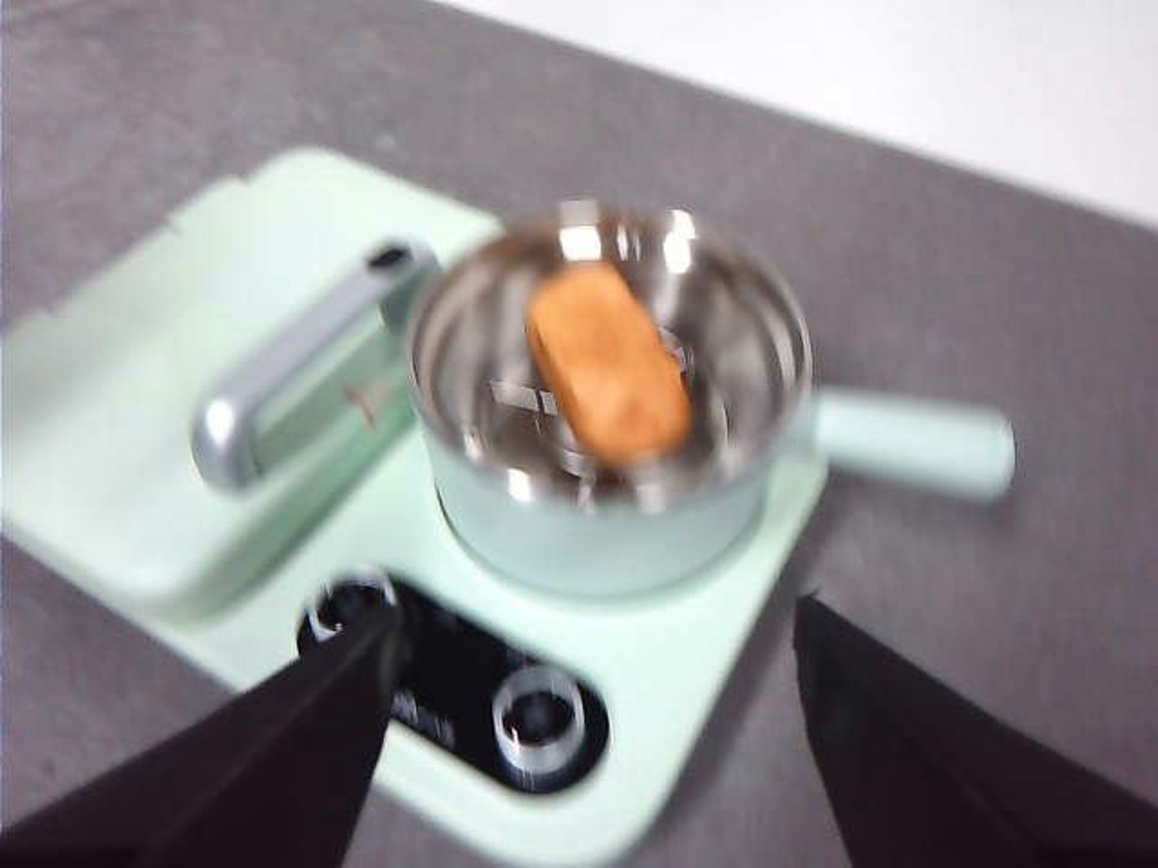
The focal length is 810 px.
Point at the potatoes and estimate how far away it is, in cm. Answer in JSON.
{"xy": [608, 360], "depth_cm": 32.0}
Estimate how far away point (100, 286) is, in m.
0.404
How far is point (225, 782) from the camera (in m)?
0.076
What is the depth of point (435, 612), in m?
0.335
